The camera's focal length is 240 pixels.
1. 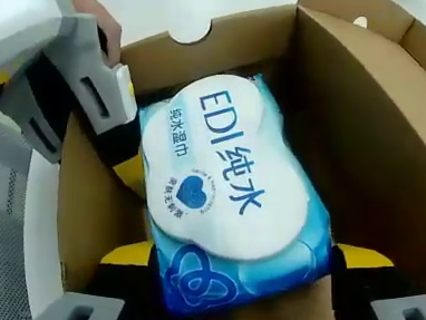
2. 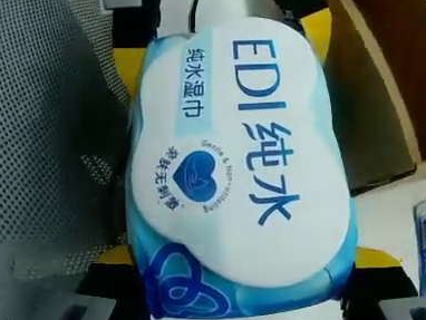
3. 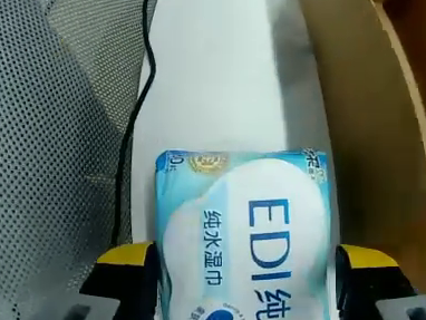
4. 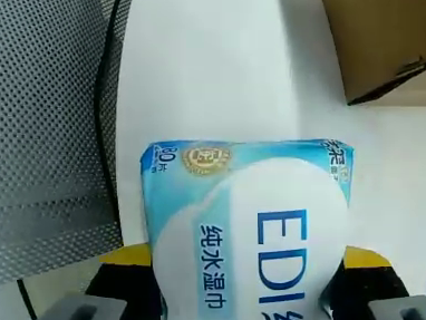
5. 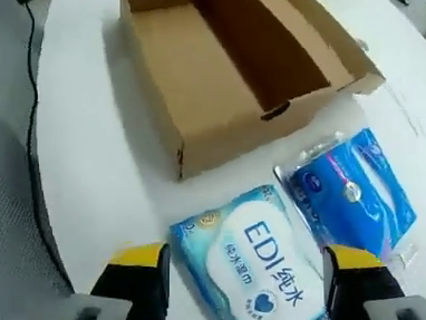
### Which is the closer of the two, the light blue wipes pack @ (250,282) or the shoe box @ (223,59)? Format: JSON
{"result": "light blue wipes pack"}

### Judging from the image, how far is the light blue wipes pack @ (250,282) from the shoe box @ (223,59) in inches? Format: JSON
{"result_in": 10.7}

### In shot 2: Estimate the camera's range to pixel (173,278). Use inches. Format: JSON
{"result_in": 2.7}

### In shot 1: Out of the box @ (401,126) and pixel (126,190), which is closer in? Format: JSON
{"result": "box @ (401,126)"}

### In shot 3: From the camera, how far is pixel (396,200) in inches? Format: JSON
{"result_in": 3.5}

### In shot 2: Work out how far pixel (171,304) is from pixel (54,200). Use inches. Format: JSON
{"result_in": 4.4}

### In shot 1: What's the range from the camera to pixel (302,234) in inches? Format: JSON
{"result_in": 3.7}

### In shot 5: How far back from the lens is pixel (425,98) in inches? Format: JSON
{"result_in": 14.8}

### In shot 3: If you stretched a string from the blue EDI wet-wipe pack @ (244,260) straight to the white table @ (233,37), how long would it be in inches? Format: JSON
{"result_in": 6.8}

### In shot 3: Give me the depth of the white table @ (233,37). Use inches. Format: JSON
{"result_in": 7.1}

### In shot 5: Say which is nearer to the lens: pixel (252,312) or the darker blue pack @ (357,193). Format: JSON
{"result": "pixel (252,312)"}

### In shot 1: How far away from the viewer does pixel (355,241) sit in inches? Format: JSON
{"result_in": 5.0}

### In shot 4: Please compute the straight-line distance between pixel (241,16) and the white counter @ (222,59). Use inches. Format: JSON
{"result_in": 1.5}

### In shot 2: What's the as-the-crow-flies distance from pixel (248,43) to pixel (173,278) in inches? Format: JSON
{"result_in": 3.6}

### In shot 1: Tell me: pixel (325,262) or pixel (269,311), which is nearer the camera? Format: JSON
{"result": "pixel (325,262)"}

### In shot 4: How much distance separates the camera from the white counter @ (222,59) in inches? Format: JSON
{"result_in": 5.4}

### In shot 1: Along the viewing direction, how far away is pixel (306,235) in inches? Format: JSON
{"result_in": 3.7}

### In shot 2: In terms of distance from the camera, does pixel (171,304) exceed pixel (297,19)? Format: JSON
{"result": false}

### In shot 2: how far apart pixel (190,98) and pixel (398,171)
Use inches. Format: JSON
{"result_in": 4.0}

